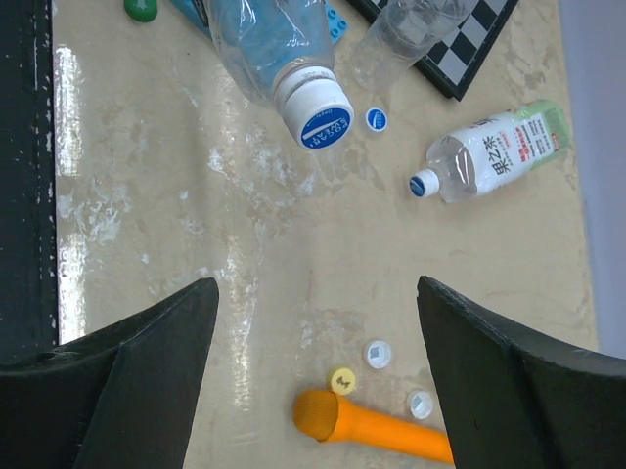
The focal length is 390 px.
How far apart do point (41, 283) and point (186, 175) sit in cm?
15.5

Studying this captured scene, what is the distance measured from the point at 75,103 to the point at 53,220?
109mm

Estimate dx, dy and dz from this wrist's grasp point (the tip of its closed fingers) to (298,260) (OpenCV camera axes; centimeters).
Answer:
(-2.2, 0.4, 26.5)

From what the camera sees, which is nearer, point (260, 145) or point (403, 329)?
point (260, 145)

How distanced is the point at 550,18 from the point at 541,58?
0.256 feet

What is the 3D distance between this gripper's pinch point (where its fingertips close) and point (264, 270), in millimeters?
257

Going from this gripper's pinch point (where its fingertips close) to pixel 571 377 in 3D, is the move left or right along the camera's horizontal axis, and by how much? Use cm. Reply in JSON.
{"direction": "right", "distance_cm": 3.9}

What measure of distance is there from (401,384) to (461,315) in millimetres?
380

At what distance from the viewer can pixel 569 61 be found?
618mm

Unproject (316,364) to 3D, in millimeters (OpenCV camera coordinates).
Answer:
(-5, 133, 411)

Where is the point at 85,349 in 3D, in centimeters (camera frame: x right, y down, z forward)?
(-4.9, 2.3, 8.0)

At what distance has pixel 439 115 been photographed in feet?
1.66

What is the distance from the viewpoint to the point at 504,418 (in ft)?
0.26

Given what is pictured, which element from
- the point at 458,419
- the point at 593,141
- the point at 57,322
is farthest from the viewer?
the point at 593,141

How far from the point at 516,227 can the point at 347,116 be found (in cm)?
45.3

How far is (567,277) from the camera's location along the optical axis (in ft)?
1.88

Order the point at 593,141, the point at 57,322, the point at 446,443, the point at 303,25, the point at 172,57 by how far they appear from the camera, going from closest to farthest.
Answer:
the point at 303,25
the point at 57,322
the point at 172,57
the point at 446,443
the point at 593,141

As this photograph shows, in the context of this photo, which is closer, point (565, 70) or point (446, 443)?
point (446, 443)

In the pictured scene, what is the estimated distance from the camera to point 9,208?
0.32 m

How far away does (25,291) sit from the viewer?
0.32 m

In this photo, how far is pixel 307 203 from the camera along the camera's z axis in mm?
424

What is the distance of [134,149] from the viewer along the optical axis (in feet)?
1.19

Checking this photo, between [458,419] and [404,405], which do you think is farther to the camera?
[404,405]

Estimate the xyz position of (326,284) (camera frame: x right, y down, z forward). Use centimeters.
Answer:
(0.6, 4.9, 42.4)

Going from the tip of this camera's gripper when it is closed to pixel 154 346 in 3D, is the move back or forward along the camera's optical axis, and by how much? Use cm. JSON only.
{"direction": "back", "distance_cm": 5.7}

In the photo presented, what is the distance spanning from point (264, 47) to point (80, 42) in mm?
281

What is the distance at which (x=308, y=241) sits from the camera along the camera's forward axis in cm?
42.0
